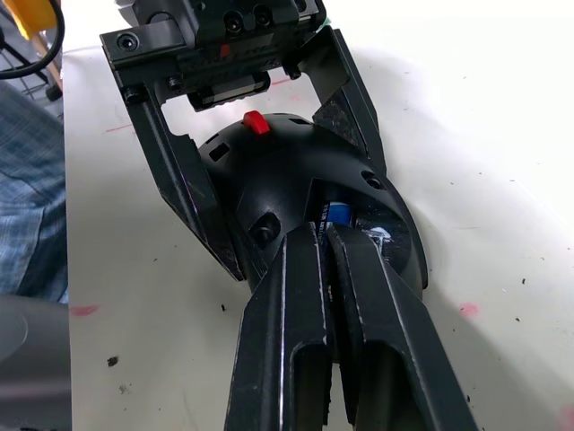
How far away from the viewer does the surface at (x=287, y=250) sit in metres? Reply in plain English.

The distance from the camera to the surface at (x=287, y=250) is 0.07 metres.

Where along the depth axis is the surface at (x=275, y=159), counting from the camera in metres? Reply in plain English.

The camera sees the surface at (x=275, y=159) at a depth of 0.12 metres.

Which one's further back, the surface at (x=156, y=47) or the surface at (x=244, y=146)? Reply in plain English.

Of the surface at (x=156, y=47) and the surface at (x=244, y=146), the one with the larger depth is the surface at (x=244, y=146).

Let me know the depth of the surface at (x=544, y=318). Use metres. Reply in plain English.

The estimated depth of the surface at (x=544, y=318) from the camera is 0.10 metres.

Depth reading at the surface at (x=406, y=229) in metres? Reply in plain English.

The estimated depth of the surface at (x=406, y=229) from the camera is 0.11 metres.

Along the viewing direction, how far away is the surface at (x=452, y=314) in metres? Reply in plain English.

The camera sees the surface at (x=452, y=314) at a depth of 0.10 metres.

